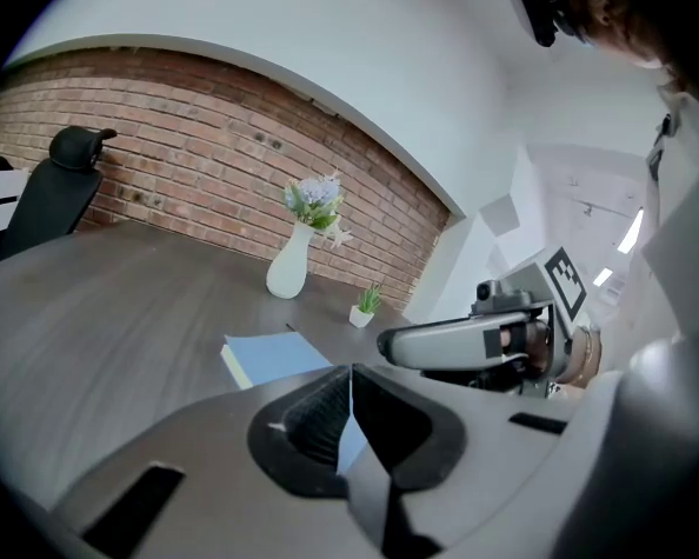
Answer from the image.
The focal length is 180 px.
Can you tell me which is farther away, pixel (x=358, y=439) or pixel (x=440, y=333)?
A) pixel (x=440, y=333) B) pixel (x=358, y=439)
B)
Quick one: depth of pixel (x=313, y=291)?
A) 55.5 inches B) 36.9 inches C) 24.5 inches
C)
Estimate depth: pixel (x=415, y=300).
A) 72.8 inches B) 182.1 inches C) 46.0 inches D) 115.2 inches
C)
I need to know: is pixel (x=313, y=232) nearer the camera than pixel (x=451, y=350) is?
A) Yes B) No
B)
